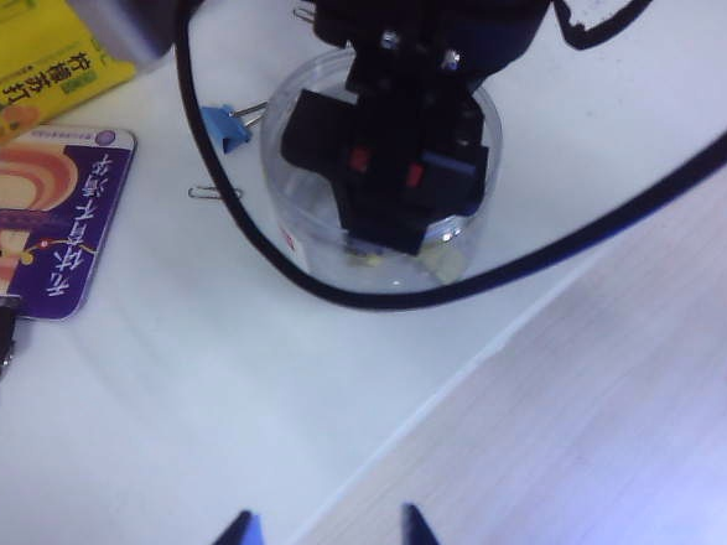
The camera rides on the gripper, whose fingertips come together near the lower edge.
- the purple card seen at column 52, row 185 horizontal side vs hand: left
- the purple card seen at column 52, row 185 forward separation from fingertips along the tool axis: 214 millimeters
